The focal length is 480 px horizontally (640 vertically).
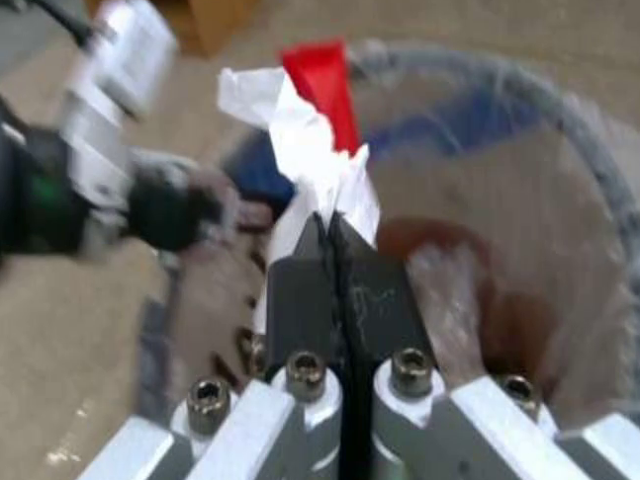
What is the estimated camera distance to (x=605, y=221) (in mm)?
224

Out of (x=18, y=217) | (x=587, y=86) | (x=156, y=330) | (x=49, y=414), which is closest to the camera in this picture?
(x=18, y=217)

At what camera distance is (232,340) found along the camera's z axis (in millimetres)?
289

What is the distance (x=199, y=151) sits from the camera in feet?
3.21

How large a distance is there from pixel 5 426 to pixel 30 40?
1.31 m

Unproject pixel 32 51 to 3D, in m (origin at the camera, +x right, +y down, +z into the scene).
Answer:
(-0.943, -0.464, 1.514)

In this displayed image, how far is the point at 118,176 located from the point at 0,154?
0.166 feet

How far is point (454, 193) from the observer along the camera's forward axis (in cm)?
30.9

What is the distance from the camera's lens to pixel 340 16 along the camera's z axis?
125.2cm

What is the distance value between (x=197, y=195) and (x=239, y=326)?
0.07 meters

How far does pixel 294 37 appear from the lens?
122.1 cm

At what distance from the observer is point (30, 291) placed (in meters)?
0.82

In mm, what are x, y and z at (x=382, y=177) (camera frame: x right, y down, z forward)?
(40, -31, 324)

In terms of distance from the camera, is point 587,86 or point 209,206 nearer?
point 209,206

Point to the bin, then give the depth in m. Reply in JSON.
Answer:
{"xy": [630, 219], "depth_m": 0.215}

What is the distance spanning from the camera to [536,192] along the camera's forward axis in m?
0.27

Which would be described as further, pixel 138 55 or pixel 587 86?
pixel 587 86
